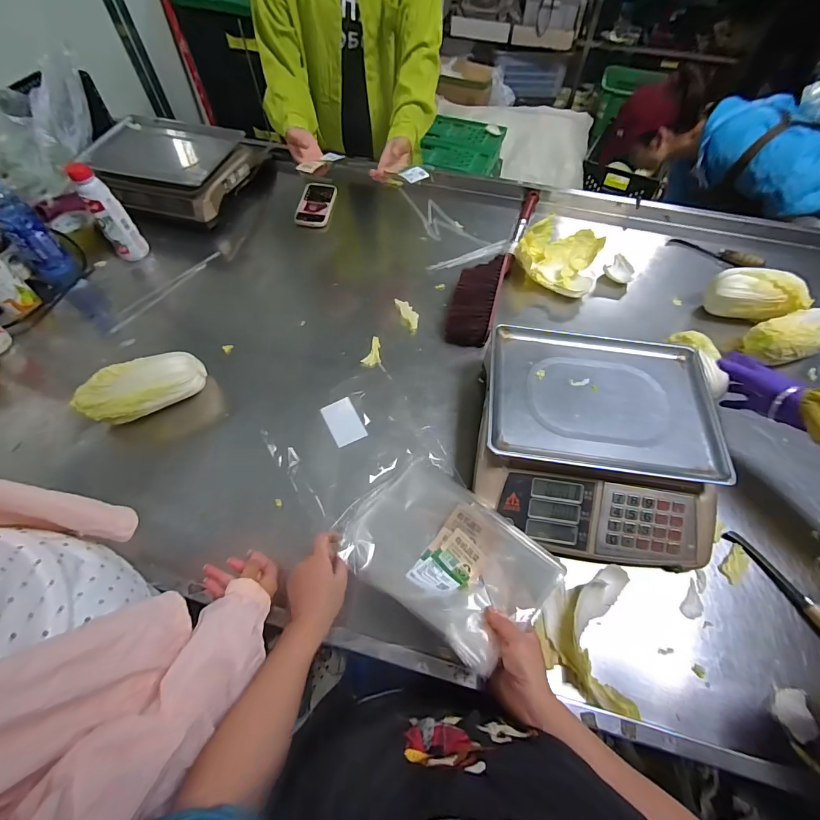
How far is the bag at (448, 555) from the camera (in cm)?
51.7
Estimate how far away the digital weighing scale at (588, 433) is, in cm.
62.5
